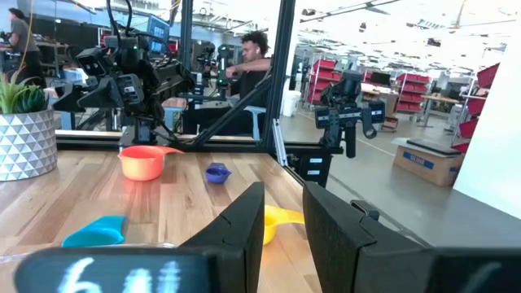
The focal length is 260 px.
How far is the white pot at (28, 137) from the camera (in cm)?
49.5
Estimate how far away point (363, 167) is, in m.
3.597
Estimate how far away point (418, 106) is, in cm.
484.1
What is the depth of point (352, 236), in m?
0.064
